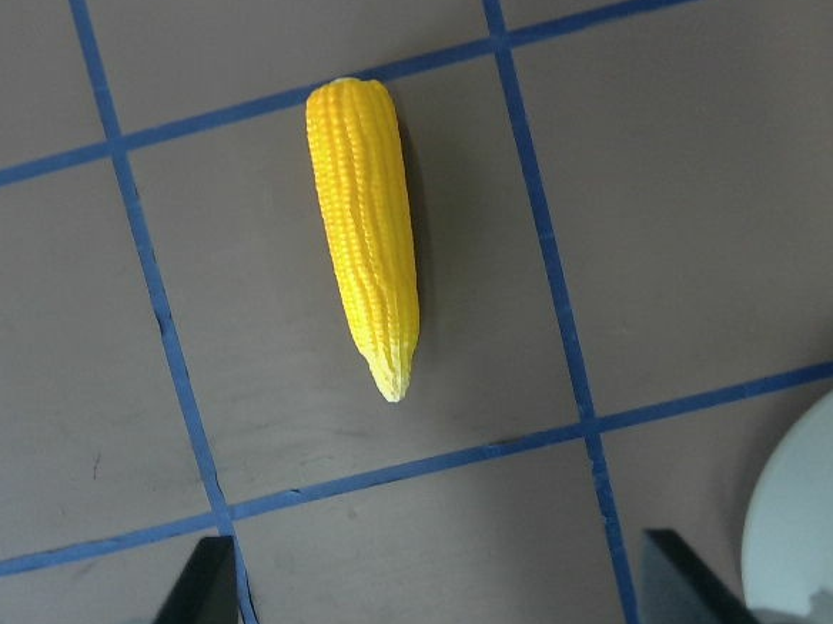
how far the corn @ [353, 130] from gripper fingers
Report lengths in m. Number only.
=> 0.25
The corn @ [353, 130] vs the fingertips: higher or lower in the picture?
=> higher
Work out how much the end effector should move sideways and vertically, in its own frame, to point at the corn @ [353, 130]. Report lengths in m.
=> 0.03 to the left, 0.13 up
